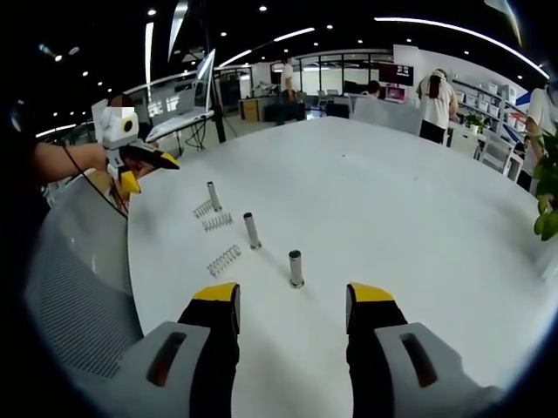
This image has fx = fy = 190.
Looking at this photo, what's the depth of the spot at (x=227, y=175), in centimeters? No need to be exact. 45 centimeters
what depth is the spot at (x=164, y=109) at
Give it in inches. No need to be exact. 151 inches
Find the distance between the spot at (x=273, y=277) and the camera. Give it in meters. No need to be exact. 0.21 meters
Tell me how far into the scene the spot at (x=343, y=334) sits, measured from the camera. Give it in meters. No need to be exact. 0.15 meters
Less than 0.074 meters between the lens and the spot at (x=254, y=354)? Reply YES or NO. NO
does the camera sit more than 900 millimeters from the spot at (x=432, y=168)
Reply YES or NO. NO
